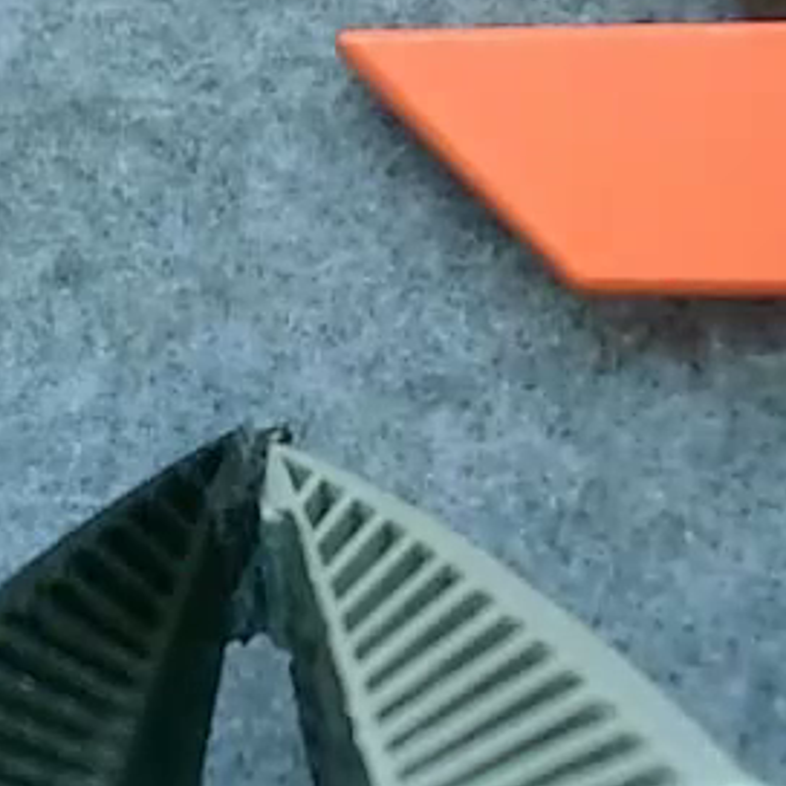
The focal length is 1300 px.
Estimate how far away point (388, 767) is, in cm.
8.5
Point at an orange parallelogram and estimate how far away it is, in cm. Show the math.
Location: (726, 157)
Edges: (731, 297), (733, 25)
Apparent span = sqrt((733 - 731)^2 + (297 - 25)^2) = 272 px
Real span ≈ 2.5 cm
Distance = focal length * real span / apparent span = 1300 * 2.5 / 272 = 11.9 cm
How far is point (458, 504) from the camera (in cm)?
13.2
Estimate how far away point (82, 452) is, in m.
0.138
